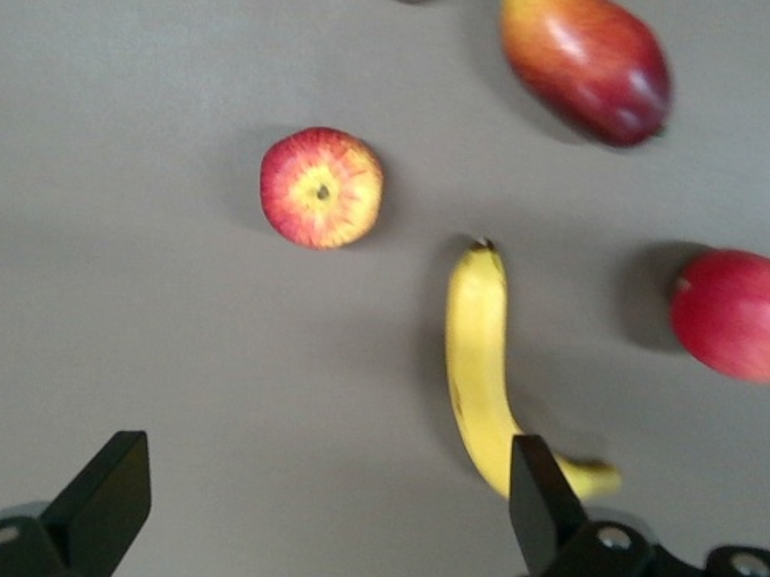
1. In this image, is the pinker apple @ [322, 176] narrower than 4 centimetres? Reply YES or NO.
NO
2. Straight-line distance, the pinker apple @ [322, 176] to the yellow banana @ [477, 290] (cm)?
11.9 centimetres
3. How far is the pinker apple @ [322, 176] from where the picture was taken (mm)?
341 millimetres
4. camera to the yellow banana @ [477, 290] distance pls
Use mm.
377 millimetres
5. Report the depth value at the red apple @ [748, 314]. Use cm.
33.7 centimetres
